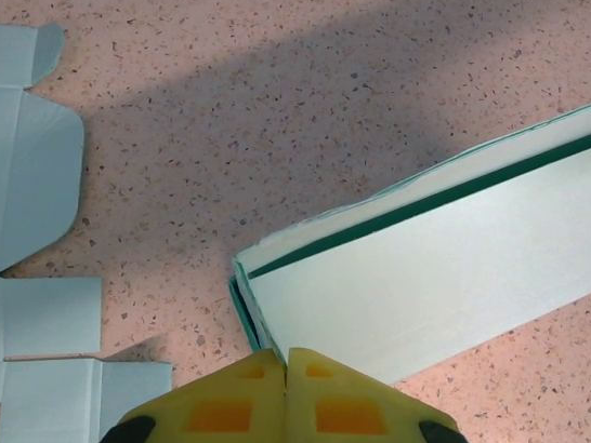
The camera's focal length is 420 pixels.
Input: whats closer to the camera the spot at column 507, row 119 or the spot at column 371, row 399
Tell me briefly.
Output: Closer: the spot at column 371, row 399
Input: whats closer to the camera the spot at column 53, row 386 or the spot at column 283, row 61
Tell me briefly.
Output: Closer: the spot at column 53, row 386
Input: Distance, the spot at column 371, row 399 to the spot at column 132, row 386? Answer in a sentence.
Output: They're about 16.0cm apart.
